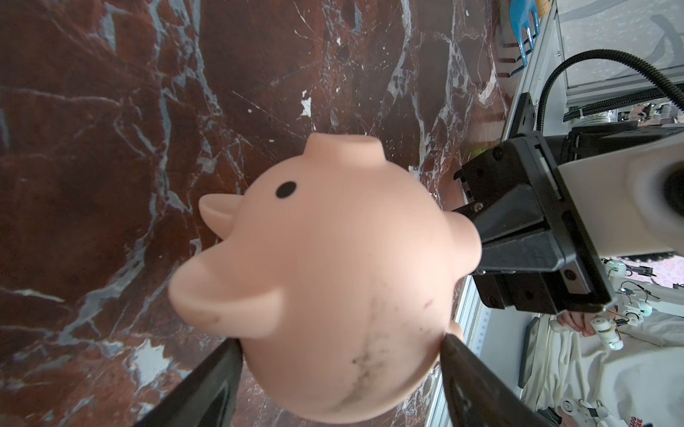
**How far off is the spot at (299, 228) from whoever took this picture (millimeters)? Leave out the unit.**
73

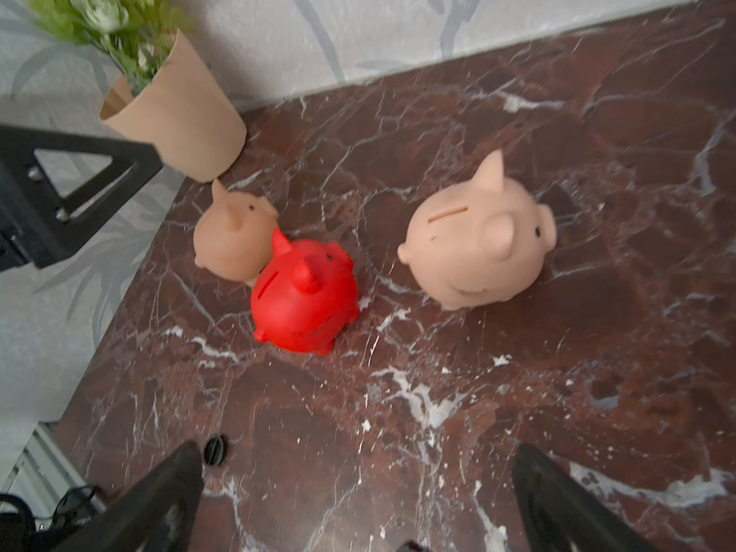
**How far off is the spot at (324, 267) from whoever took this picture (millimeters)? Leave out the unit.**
306

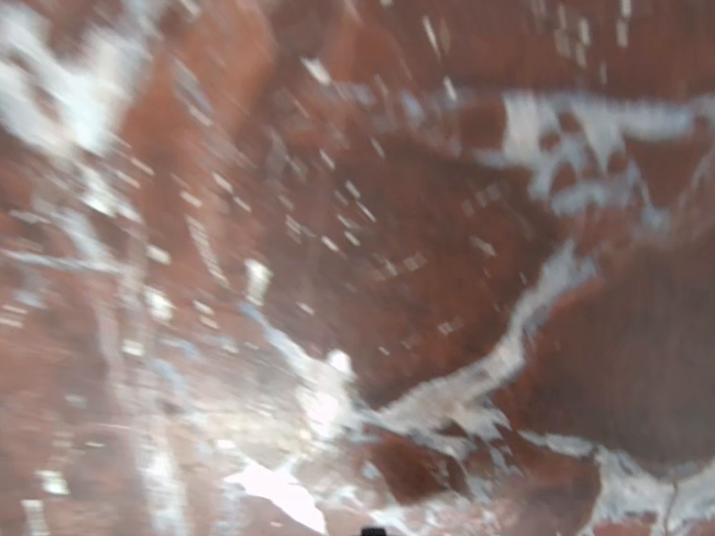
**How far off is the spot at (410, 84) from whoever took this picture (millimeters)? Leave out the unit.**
112

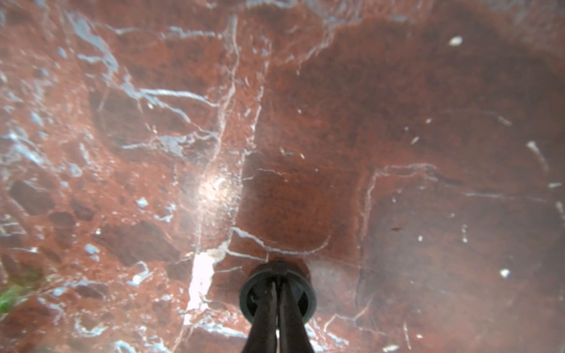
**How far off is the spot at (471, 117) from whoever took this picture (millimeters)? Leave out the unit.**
73

